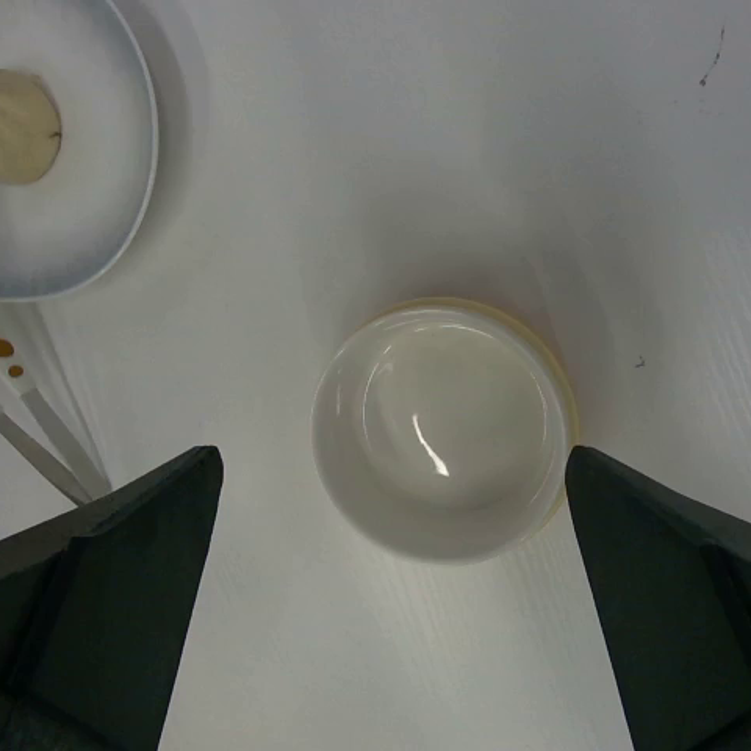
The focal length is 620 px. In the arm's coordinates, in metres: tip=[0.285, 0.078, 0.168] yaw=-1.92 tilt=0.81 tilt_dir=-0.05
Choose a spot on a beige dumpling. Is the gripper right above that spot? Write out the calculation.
Beige dumpling: at (5, 125)
Spot straight below the gripper: (492, 390)
Gap right in the picture ≈ -0.256 m
Gap up in the picture ≈ 0.140 m
Picture right, in the arm's axes = (cos(yaw), sin(yaw)) = (cos(-1.92), sin(-1.92)) = (-0.342, -0.940)
Picture up, in the arm's axes = (-sin(yaw), cos(yaw)) = (0.940, -0.342)
Move = gap right × picture right + gap up × picture up = -0.256 × (-0.342, -0.940) + 0.140 × (0.940, -0.342) = (0.219, 0.193) m
Goal = tip + move = (0.285, 0.078) + (0.219, 0.193) = (0.504, 0.271) m
Distance to move = √(0.219² + 0.193²) = 0.292 m
Lined up (within 0.02 m)? 0.292 ≥ 0.02, so no
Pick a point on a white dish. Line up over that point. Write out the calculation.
White dish: at (446, 418)
Spot straight below the gripper: (492, 390)
Gap right in the picture ≈ -0.023 m
Gap up in the picture ≈ -0.015 m
Picture right, in the arm's axes = (cos(yaw), sin(yaw)) = (cos(-1.92), sin(-1.92)) = (-0.342, -0.940)
Picture up, in the arm's axes = (-sin(yaw), cos(yaw)) = (0.940, -0.342)
Move = gap right × picture right + gap up × picture up = -0.023 × (-0.342, -0.940) + (-0.015) × (0.940, -0.342) = (-0.006, 0.027) m
Goal = tip + move = (0.285, 0.078) + (-0.006, 0.027) = (0.279, 0.105) m
Distance to move = √((-0.006)² + 0.027²) = 0.028 m
Already lined up (within 0.02 m)? 0.028 ≥ 0.02, so no
